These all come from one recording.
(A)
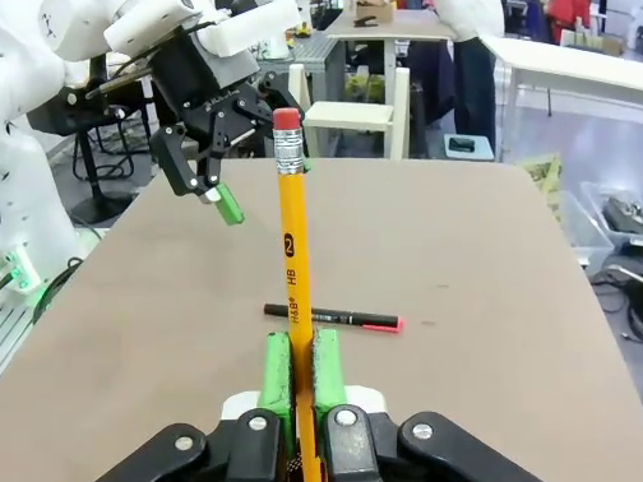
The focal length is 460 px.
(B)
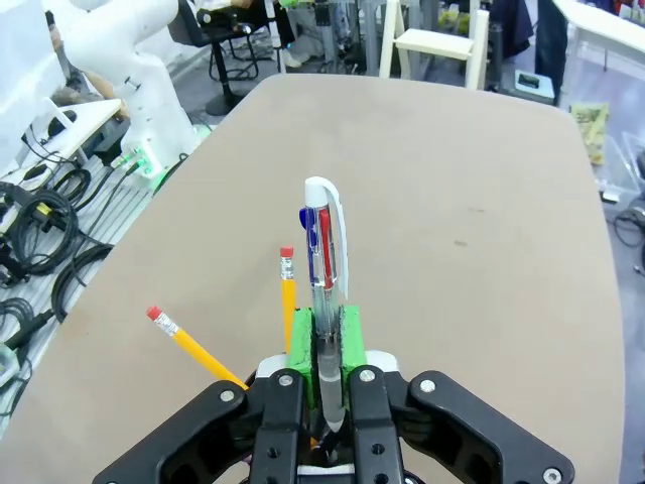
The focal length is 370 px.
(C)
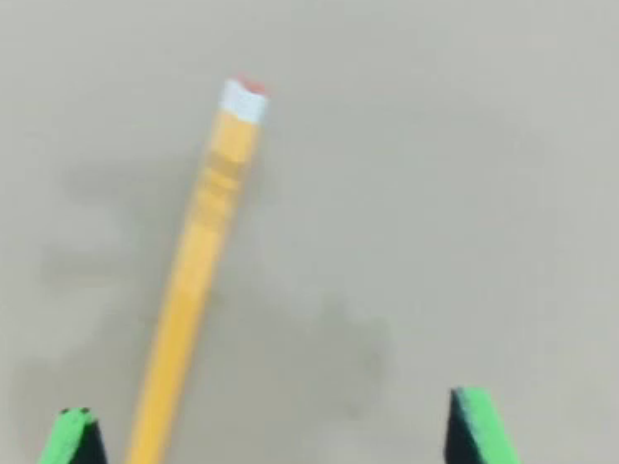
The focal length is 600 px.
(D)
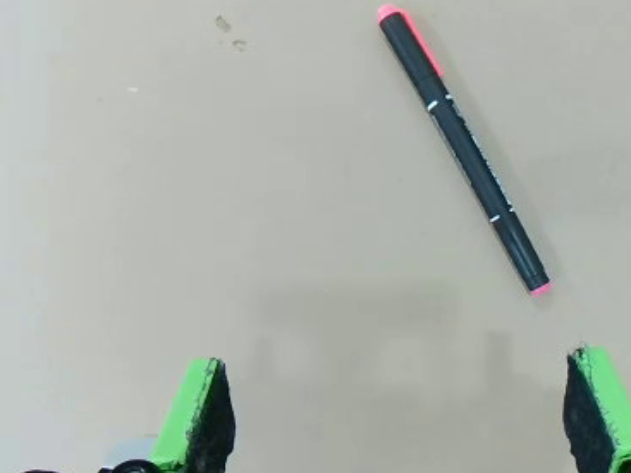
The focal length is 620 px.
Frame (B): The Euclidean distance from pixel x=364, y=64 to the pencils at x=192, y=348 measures 2.52m.
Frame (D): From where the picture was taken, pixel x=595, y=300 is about 0.23m away.
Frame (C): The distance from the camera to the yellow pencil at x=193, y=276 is 0.24m.
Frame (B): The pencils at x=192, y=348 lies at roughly 0.17m from the camera.
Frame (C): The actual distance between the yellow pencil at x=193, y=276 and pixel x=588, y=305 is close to 0.21m.
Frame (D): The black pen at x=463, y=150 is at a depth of 0.24m.
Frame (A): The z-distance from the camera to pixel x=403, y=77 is 1.48m.
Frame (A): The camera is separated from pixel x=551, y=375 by 0.35m.
